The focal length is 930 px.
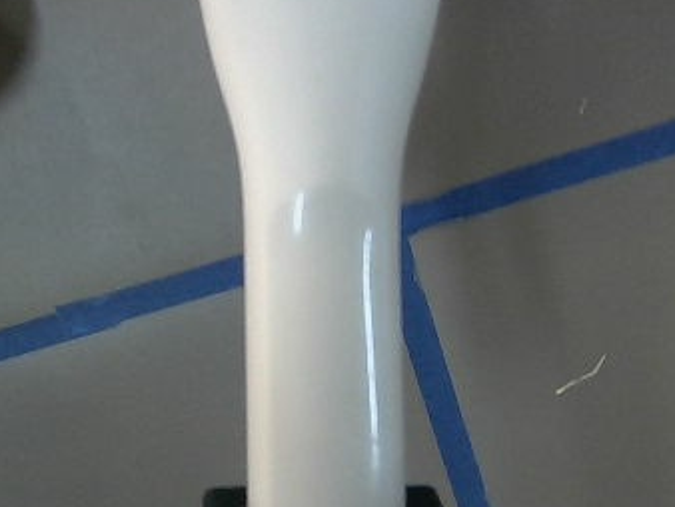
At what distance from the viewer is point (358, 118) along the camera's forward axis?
136mm

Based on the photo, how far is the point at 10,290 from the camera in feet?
0.888

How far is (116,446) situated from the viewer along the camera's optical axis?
0.949 feet

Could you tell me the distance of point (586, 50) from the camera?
0.258m

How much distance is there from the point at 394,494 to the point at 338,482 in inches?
0.39

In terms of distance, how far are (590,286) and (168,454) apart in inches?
5.43

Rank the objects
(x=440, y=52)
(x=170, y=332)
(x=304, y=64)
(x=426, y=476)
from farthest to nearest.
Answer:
(x=426, y=476) → (x=170, y=332) → (x=440, y=52) → (x=304, y=64)

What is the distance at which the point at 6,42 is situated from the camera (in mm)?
247

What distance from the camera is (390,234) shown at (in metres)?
0.141

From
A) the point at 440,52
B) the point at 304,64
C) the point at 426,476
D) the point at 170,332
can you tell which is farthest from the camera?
the point at 426,476

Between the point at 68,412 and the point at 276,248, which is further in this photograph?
the point at 68,412

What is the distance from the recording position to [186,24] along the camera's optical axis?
24.9 cm

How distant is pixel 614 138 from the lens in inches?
10.51

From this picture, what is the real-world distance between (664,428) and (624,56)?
0.379ft

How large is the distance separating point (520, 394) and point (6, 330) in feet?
0.516

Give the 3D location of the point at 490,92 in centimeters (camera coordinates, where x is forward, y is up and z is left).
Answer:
(26.0, 4.5, -4.2)

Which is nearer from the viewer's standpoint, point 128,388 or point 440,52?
point 440,52

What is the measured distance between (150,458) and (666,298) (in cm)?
16.3

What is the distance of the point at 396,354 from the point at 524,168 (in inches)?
5.45

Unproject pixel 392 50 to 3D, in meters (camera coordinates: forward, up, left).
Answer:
(0.137, 0.030, -0.008)

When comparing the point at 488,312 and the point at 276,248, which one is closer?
the point at 276,248

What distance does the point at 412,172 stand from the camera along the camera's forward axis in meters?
0.266

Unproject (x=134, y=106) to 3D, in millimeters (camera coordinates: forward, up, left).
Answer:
(255, 41, 57)
